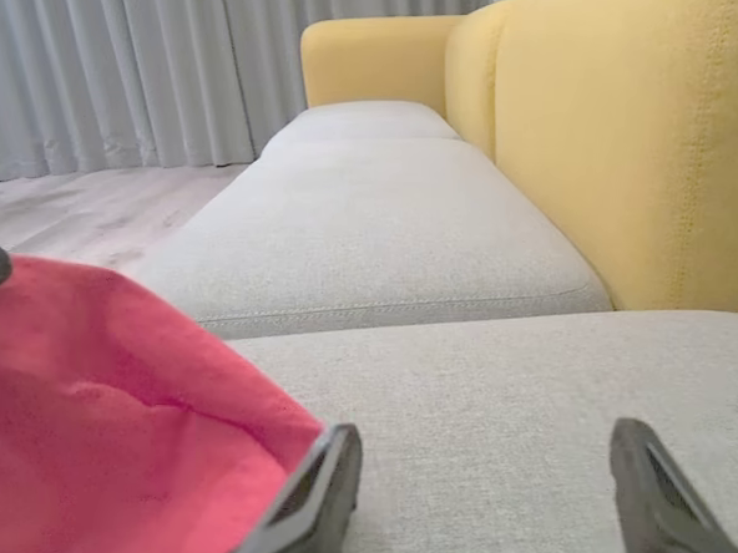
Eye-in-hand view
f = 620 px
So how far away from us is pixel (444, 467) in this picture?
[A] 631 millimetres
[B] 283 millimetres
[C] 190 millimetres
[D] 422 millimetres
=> [B]
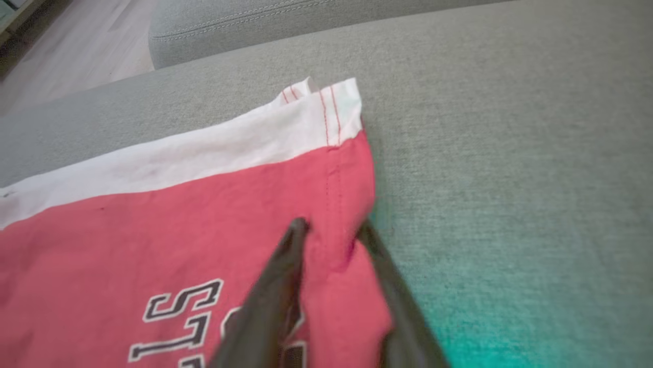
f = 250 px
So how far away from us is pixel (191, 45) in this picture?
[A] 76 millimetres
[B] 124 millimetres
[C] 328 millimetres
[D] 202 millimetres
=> [C]
